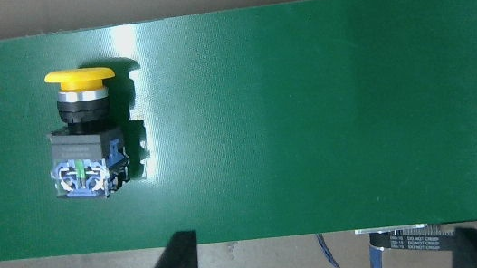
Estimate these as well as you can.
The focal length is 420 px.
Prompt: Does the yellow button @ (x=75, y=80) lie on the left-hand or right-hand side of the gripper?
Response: left

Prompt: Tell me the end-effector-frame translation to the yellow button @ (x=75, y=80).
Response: left: 14.5 centimeters; up: 5.1 centimeters; forward: 10.5 centimeters

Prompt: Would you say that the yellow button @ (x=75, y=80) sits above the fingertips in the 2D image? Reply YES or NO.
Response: YES

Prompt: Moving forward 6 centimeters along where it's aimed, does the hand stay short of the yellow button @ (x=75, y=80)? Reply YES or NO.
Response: YES

